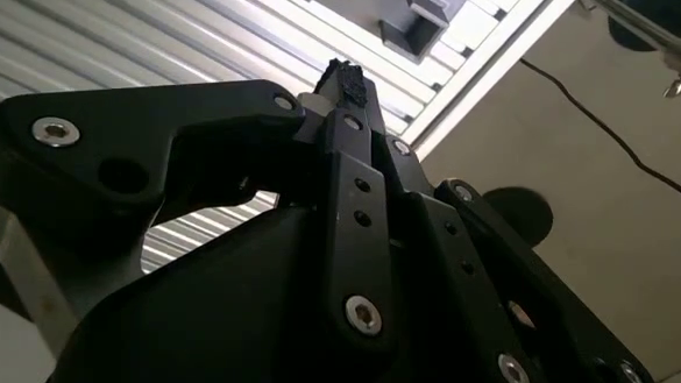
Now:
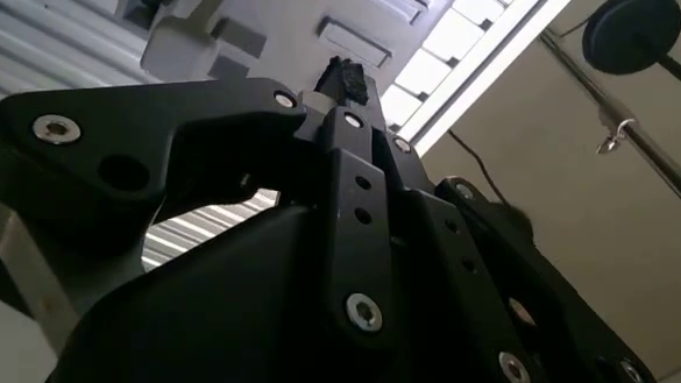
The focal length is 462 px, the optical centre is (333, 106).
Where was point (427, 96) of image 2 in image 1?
[505, 15]
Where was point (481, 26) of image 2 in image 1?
out of view
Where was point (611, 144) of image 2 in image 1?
[680, 87]
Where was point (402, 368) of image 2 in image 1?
on the gripper
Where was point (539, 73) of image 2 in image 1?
[564, 51]
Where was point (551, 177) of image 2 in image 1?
[572, 160]
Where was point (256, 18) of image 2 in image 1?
out of view
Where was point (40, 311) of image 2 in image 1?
on the gripper
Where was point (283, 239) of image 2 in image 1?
on the gripper
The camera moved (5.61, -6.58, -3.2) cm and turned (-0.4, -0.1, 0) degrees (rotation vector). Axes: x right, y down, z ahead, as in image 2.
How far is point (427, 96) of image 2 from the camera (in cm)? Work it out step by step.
Match in image 1: (505, 15)
Lens distortion: small
Corrected for the turn = (505, 15) rotated by (0.4, 0.1, 0) degrees = (506, 12)
Parallax in y = 12 - 96 = -84 px
Pixels from centre = 12 - 106 = -94 px
Depth = (focal length * move down - pixels from centre * move ahead) / parallax = (462 * (-6.58) - (-94) * (-3.2)) / (-84) = (-3039.96 - 300.8) / (-84) = -3340.76 / (-84) = 39.8 cm
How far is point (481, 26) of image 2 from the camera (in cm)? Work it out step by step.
Match in image 1: out of view, so can't triangulate
Depth: about 36.1 cm
